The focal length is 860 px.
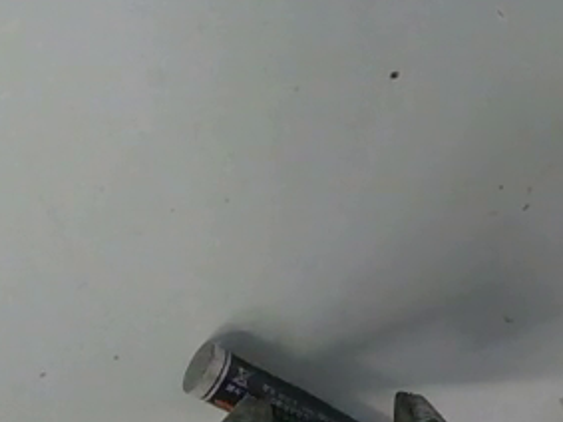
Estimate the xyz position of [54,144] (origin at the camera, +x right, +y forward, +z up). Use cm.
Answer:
(-3.4, 13.4, 1.0)

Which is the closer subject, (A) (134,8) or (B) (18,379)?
(A) (134,8)

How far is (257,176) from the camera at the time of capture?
137mm

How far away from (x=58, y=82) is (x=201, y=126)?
2.2cm

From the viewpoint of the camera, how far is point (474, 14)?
5.02 inches

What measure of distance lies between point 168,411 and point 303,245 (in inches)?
1.66

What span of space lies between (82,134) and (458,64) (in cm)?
5.8

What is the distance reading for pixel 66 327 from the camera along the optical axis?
0.15 metres

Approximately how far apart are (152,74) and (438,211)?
0.05 metres

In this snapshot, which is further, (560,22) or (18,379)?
(18,379)

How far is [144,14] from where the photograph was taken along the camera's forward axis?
0.13m

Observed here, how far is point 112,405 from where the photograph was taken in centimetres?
15.6

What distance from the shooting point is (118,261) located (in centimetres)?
14.3

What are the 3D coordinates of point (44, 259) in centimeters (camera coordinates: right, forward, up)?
(-3.8, 14.2, -0.8)

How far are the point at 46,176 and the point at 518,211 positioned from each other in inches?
3.00

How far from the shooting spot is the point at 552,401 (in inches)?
6.33

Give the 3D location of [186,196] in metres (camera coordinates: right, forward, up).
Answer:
(-0.015, 0.138, 0.002)

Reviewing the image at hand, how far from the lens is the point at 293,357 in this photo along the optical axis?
153 mm

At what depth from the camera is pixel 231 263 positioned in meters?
0.14
